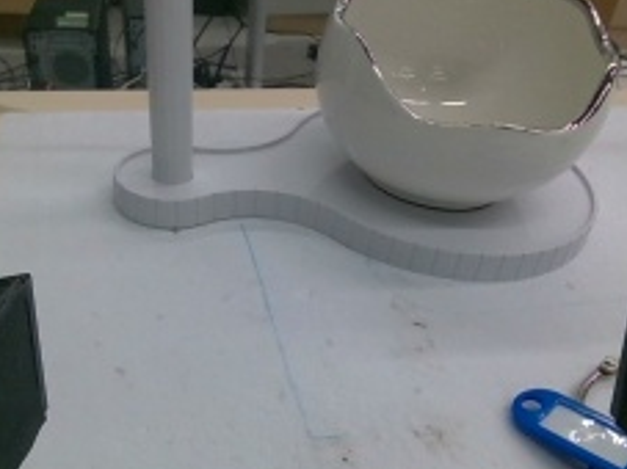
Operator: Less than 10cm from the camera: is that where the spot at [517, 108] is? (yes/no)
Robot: no
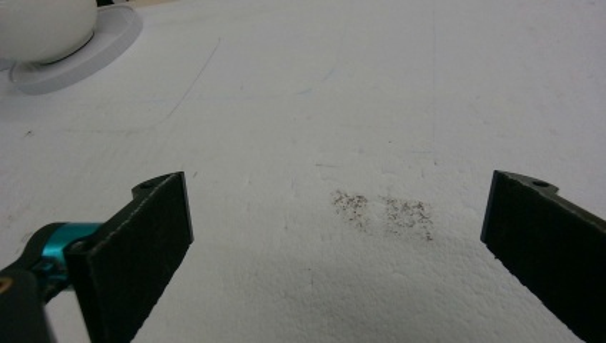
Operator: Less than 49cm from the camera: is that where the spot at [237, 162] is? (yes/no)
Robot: yes
